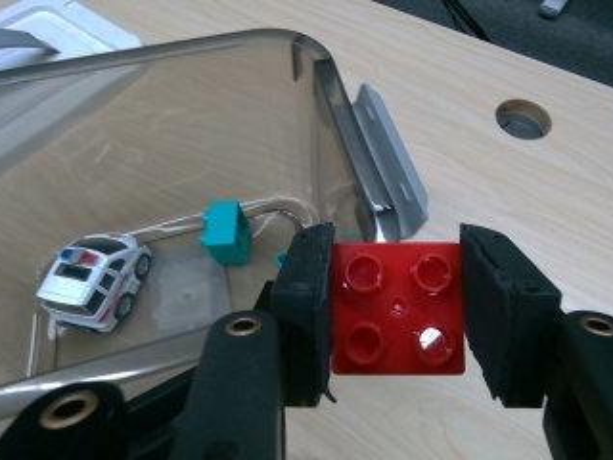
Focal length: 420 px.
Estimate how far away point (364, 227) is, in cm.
17.4
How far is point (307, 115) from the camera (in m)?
0.245
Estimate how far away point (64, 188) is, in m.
0.276
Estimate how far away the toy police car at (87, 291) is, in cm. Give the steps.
Physical size ≈ 5.9 cm
Endpoints: (72, 325), (115, 235)
Apparent size = √((115 − 72)² + (325 − 235)²) = 100 px
Depth = focal length × physical size / apparent size = 420 × 5.9 / 100 = 24.8 cm
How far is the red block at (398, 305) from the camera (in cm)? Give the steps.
Physical size ≈ 2.9 cm
Endpoints: (398, 244), (398, 374)
Apparent size = 374 − 244 = 130 px
Depth = focal length × physical size / apparent size = 420 × 2.9 / 130 = 9.4 cm
